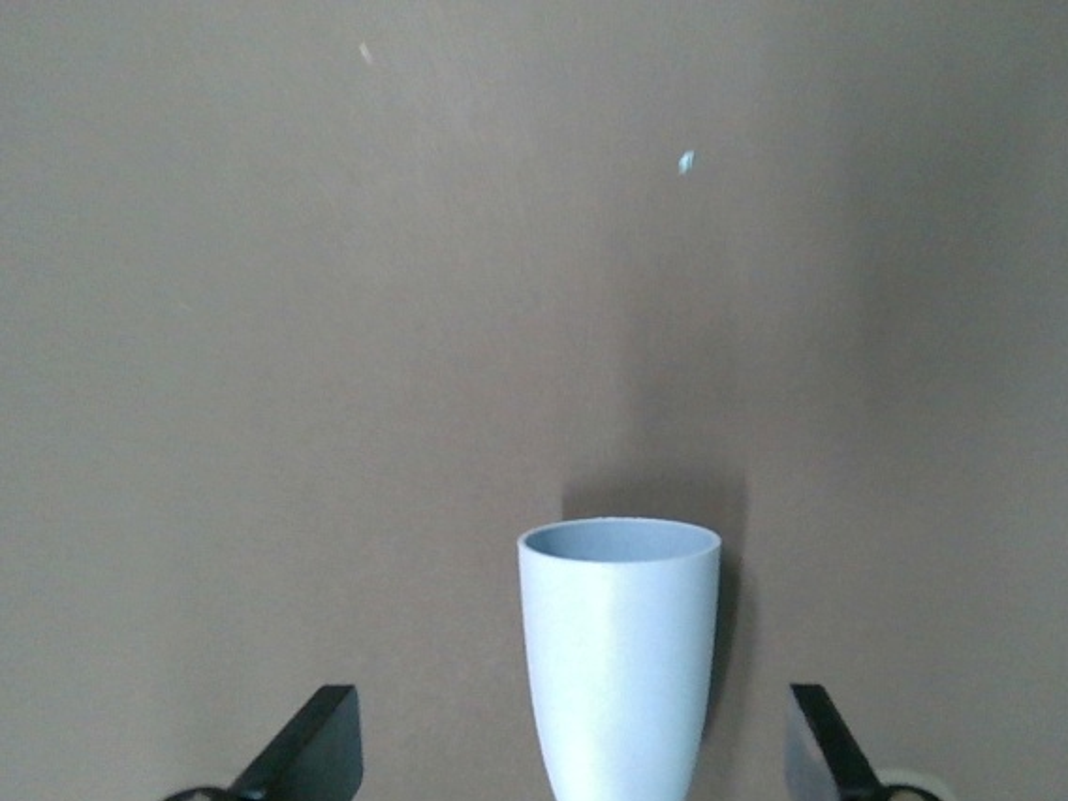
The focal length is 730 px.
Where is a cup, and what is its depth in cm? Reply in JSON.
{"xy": [621, 591], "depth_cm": 23.7}
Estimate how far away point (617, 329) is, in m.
0.31
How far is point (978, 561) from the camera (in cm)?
30.0
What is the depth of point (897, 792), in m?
0.11
